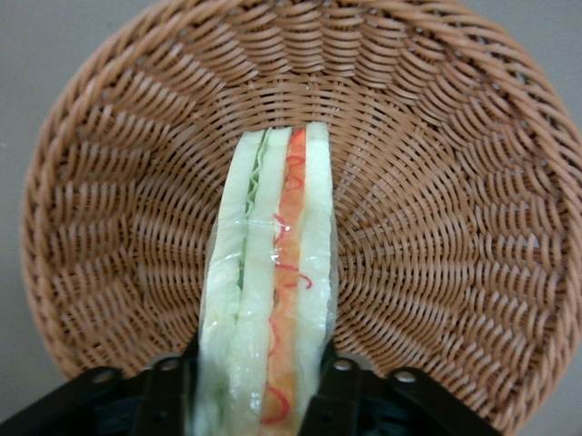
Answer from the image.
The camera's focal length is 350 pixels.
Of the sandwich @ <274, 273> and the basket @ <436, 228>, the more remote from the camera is the basket.
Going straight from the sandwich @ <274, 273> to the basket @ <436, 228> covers 12cm.
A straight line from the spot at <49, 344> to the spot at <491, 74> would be 26cm long.
